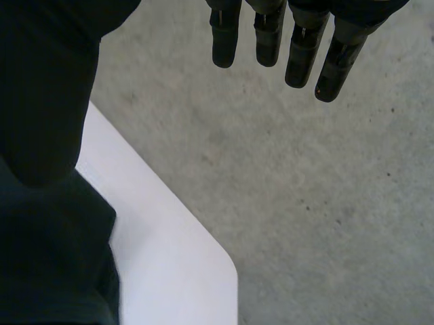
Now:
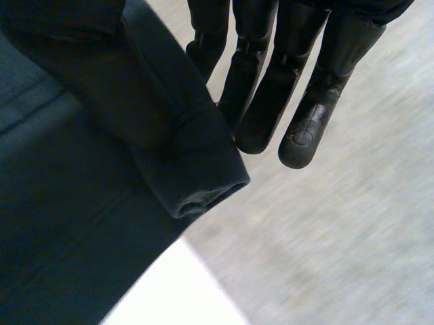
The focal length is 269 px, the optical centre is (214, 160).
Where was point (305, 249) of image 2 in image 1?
[221, 110]
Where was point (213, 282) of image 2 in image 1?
[134, 149]
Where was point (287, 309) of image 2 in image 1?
[204, 168]
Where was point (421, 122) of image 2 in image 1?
out of view
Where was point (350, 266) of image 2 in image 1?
[261, 123]
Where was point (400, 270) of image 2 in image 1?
[301, 123]
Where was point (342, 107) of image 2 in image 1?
out of view
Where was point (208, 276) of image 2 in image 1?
[128, 143]
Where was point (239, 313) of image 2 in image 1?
[160, 177]
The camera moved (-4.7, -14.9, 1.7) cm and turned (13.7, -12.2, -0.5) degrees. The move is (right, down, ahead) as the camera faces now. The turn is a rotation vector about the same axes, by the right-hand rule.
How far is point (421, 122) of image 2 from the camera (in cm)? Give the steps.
In image 1: out of view, so can't triangulate
Estimated depth ≈ 47.8 cm
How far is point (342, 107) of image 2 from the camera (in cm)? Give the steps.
In image 1: out of view, so can't triangulate
Estimated depth ≈ 51.7 cm
